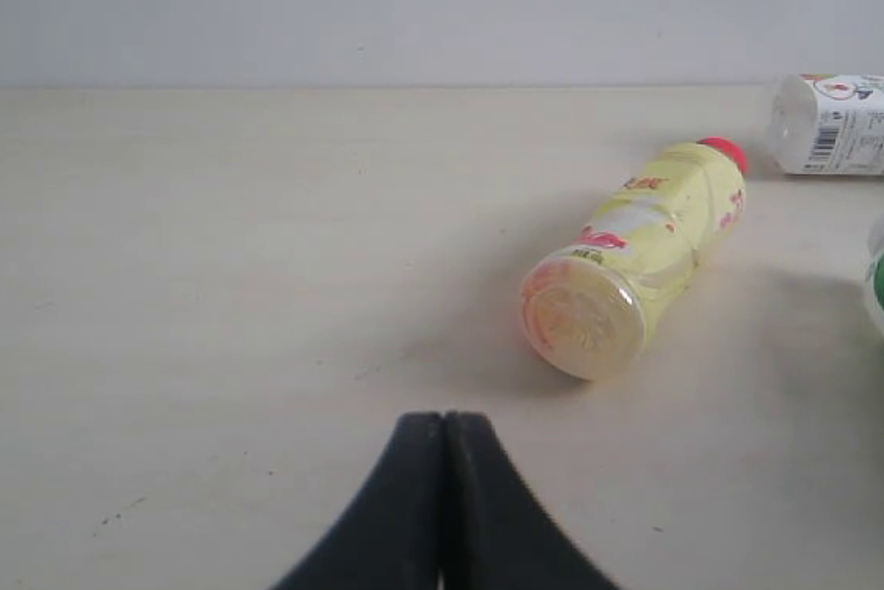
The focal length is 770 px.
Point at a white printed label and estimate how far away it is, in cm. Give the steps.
Location: (862, 124)
Edges: (873, 76), (873, 174)
Size in the image = 174 - 76 = 98 px
Physical size ≈ 6.8 cm
Depth = focal length · physical size / size in the image = 770 · 6.8 / 98 = 53.4 cm
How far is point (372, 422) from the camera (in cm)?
34.8
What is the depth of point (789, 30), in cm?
66.1
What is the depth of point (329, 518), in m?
0.306
